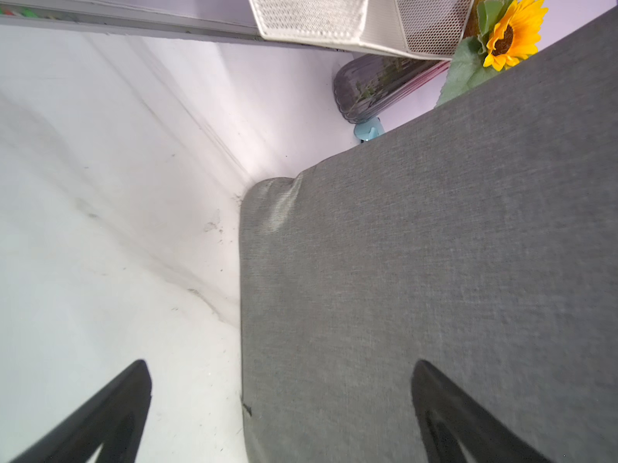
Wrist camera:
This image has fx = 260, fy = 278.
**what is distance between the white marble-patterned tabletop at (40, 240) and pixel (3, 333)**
0.055 metres

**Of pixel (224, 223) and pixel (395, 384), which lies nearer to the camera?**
pixel (395, 384)

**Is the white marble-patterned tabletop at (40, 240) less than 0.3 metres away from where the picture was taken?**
yep

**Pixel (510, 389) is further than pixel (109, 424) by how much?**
0.056 metres

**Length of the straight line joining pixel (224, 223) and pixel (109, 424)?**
0.213 metres

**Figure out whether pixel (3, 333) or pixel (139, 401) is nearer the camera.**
pixel (139, 401)

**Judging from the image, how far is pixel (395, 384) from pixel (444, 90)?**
0.335 metres

